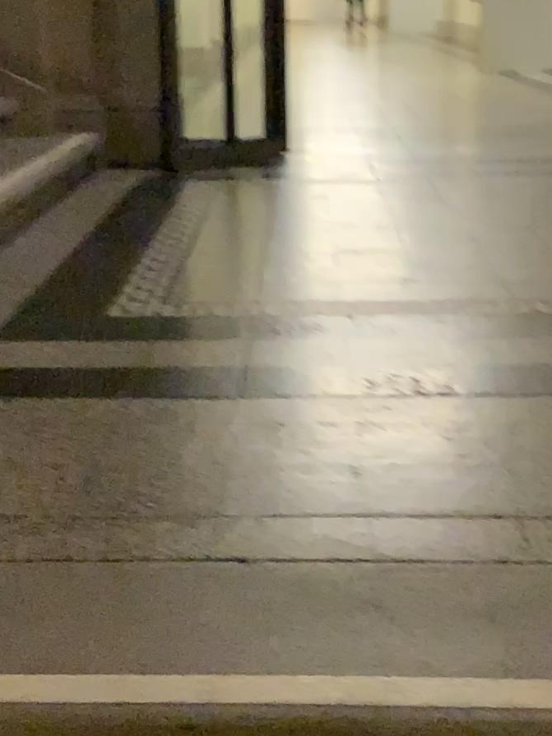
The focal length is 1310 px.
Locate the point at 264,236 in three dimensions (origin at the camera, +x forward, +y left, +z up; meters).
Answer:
(3.76, 0.03, 0.38)

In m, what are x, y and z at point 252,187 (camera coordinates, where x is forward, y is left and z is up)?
(4.56, 0.08, 0.63)

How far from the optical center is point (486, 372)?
2.41 metres

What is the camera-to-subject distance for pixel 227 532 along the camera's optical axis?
1.70m

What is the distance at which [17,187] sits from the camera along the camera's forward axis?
4.00 m

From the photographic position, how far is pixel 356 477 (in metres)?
1.89

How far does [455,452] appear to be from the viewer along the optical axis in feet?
6.53

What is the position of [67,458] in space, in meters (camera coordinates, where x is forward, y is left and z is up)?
(1.98, 0.32, -0.14)

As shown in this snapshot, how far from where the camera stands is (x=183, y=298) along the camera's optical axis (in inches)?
120

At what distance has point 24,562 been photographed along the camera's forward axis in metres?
1.63

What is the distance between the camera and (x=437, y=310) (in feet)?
9.48

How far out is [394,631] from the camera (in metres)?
1.45
